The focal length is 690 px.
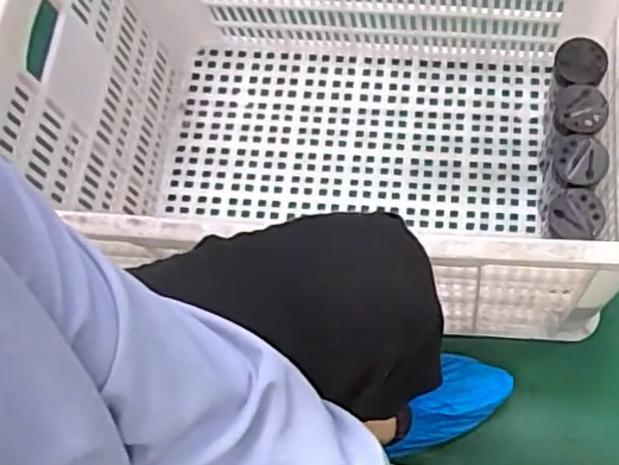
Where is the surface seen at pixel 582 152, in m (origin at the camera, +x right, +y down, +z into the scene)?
(0.307, -0.091, 0.734)

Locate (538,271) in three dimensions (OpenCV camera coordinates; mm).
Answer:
(202, 34, 580)

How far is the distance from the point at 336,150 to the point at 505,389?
395 mm

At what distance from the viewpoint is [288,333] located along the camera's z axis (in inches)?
16.66

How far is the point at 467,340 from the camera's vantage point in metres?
0.839

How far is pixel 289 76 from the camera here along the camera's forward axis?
984 mm

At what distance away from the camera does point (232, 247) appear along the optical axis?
1.549ft

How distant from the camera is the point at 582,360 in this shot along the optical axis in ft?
2.607

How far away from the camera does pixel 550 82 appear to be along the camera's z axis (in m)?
0.915

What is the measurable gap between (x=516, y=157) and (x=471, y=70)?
0.141 meters

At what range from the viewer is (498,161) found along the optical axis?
35.36 inches

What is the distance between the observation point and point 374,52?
3.163ft

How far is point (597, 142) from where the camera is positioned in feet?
2.383

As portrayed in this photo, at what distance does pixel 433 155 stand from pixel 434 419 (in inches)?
13.97

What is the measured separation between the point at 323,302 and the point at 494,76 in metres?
0.612

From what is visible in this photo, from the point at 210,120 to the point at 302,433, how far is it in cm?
62.8

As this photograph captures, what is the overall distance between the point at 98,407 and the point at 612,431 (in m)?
0.657

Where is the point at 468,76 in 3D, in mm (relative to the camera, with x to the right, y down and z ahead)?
(223, -216, 939)
